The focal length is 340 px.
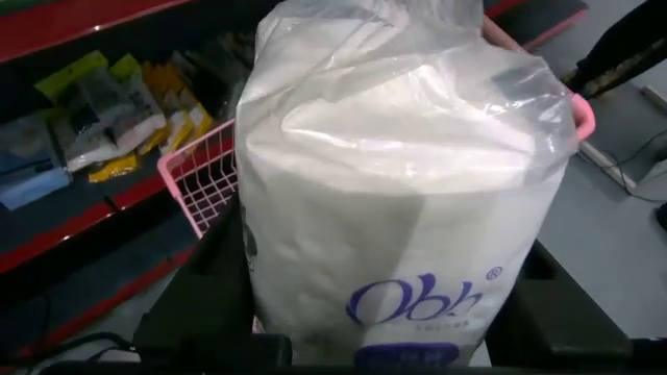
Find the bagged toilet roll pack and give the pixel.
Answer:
(406, 198)

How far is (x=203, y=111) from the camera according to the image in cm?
79.0

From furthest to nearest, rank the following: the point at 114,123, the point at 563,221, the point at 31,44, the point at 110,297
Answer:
the point at 563,221 → the point at 110,297 → the point at 114,123 → the point at 31,44

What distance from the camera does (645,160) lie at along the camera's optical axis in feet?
5.687

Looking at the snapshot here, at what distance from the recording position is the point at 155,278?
1064 mm

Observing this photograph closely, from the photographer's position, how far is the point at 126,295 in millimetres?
1036

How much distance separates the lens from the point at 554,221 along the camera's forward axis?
4.960 feet

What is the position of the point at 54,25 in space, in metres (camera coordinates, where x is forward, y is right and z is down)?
(0.404, -0.330, -0.191)

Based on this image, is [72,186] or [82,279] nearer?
[72,186]

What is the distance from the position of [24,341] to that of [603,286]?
2063 mm

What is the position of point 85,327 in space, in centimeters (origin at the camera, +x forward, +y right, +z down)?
(101.1, -73.3, 42.3)

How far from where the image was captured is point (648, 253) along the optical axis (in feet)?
4.973

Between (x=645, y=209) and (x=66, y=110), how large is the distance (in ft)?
7.368

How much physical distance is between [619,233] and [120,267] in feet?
6.615

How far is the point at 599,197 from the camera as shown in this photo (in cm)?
160.3

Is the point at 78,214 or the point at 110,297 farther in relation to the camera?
the point at 110,297

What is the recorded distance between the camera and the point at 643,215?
1593mm

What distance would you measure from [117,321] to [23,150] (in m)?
0.598
